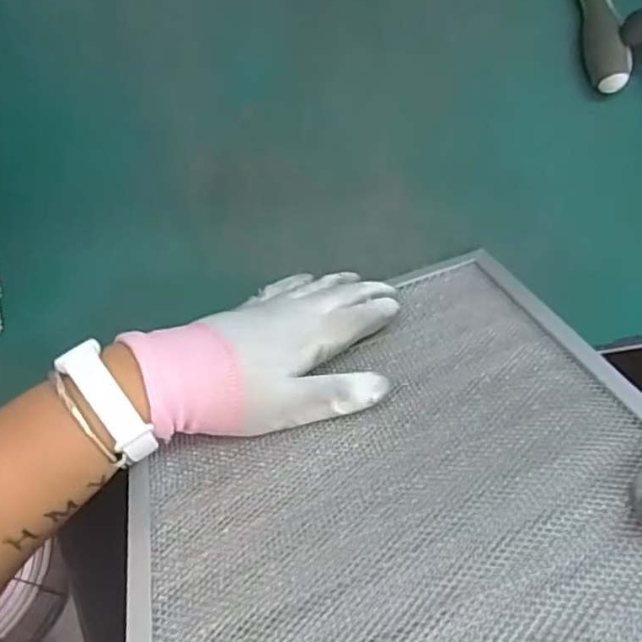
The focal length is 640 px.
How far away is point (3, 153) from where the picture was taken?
472mm

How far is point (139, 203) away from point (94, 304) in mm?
81

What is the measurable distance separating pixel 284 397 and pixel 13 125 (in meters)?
0.286

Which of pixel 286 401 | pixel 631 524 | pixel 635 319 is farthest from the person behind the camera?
pixel 635 319

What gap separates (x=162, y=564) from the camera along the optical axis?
0.973ft

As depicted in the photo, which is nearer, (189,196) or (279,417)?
(279,417)

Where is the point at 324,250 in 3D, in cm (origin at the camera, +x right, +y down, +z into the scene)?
(0.4, -4.8, 48.0)

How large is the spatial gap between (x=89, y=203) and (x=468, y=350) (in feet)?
0.960

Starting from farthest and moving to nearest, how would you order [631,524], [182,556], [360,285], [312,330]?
[360,285] → [312,330] → [182,556] → [631,524]

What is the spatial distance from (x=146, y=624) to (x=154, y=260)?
28.3cm

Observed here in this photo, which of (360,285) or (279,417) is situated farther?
(360,285)

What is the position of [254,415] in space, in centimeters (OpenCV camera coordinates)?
(-3.5, 5.2, 34.2)

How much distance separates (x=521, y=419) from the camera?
316 mm

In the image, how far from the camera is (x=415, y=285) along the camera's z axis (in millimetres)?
443

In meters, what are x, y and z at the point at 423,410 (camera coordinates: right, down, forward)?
(0.055, 0.050, 0.340)

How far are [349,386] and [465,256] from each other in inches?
6.35

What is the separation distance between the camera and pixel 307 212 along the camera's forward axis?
0.481m

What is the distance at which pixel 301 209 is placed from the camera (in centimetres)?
48.2

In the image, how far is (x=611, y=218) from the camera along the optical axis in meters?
0.480

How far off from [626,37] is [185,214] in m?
0.334

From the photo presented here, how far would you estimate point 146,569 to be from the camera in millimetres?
295

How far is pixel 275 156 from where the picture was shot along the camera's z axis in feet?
1.573

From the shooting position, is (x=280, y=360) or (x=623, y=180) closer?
(x=280, y=360)
